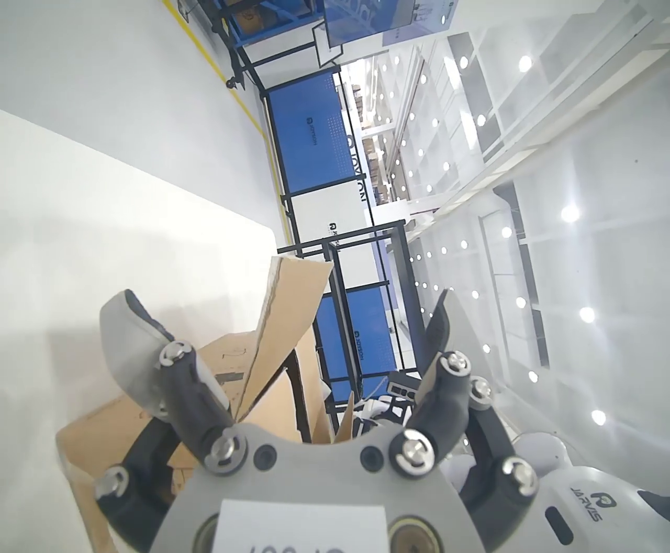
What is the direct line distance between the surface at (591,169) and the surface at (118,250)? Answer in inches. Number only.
201.5
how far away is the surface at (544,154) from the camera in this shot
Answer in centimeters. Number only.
375.3
